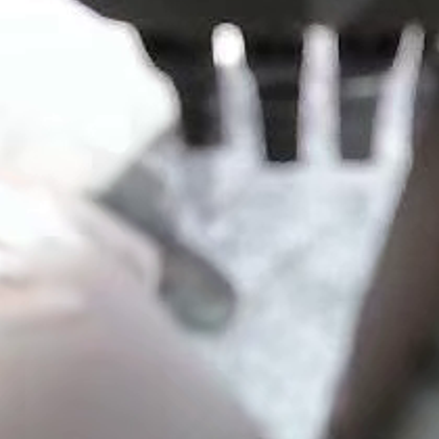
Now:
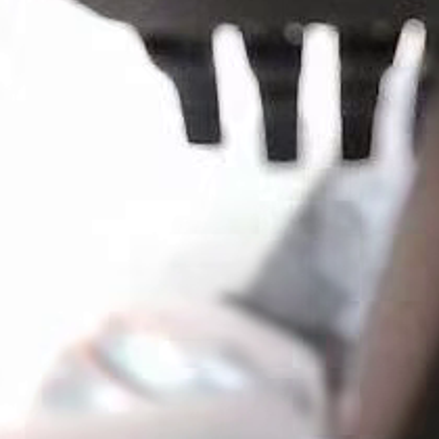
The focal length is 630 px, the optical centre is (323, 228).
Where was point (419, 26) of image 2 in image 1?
on the gripper
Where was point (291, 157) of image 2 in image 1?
on the gripper
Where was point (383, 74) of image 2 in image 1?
on the gripper
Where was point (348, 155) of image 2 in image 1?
on the gripper
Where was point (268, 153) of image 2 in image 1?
on the gripper
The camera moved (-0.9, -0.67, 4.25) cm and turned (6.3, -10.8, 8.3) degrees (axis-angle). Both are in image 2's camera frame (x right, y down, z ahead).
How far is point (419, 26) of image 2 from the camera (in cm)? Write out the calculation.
Same point in image 1: it moves with the camera, so can't triangulate
Estimated depth ≈ 6.4 cm
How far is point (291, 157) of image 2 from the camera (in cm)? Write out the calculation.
Same point in image 1: it moves with the camera, so can't triangulate
Estimated depth ≈ 17.0 cm
